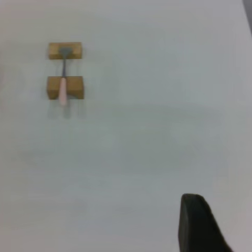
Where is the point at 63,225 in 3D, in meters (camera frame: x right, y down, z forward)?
(-0.095, 0.151, 0.478)

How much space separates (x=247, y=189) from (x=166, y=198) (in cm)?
13.3

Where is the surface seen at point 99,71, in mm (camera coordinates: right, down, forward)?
(-51, -107, 629)

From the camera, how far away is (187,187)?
0.523 m

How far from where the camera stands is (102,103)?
1.945 ft

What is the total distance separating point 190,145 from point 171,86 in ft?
0.424

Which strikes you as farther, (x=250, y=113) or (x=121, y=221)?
(x=250, y=113)

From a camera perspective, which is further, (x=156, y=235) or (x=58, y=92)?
(x=58, y=92)

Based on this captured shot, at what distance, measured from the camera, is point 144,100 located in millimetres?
602

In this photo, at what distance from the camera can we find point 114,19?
0.703 metres

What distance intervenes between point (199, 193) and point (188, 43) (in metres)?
0.324

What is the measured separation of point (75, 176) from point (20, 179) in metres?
0.088

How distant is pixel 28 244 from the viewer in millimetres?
461

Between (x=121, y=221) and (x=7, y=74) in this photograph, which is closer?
(x=121, y=221)

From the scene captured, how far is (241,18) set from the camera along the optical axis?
2.399 feet

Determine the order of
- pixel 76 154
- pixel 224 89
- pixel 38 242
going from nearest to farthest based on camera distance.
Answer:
pixel 38 242, pixel 76 154, pixel 224 89

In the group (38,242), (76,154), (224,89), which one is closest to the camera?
(38,242)

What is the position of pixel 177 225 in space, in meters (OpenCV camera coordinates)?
(0.078, 0.152, 0.492)

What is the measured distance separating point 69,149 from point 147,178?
0.461 feet

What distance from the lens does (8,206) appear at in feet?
1.594

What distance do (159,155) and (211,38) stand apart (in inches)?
12.01

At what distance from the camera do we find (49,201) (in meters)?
0.494

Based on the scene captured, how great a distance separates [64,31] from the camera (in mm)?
676
